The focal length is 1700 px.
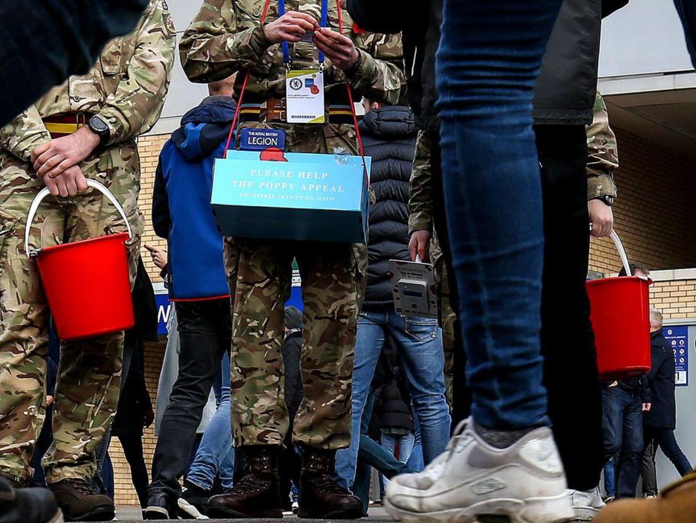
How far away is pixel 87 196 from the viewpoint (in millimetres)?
5178

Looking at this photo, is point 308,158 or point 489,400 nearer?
point 489,400

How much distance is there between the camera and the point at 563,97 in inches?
143

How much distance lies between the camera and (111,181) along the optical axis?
5.27m

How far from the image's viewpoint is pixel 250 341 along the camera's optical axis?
211 inches

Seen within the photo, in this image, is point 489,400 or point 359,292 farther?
point 359,292

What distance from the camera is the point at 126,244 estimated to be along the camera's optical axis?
5.06 metres

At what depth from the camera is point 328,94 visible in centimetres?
545

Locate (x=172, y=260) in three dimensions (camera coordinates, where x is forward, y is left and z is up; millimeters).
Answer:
(6323, 651, 3)

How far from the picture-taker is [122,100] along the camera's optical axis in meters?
5.27

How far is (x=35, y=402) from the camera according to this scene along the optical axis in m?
5.01

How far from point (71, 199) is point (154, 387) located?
41.0 ft

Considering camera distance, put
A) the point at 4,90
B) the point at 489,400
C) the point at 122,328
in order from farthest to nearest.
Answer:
the point at 122,328
the point at 489,400
the point at 4,90

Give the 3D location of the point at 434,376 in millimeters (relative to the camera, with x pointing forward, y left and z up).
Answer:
(6237, -318, -418)

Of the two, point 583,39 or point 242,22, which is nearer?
point 583,39

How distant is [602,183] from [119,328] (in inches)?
60.8

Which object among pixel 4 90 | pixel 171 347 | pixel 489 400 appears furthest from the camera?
pixel 171 347

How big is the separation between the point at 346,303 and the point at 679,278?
944 centimetres

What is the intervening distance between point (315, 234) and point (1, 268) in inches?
36.9

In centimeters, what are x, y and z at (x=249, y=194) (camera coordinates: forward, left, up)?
(502, 29, 20)

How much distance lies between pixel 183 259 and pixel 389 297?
2.55ft

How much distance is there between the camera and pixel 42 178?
5.02m

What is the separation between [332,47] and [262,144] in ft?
1.22
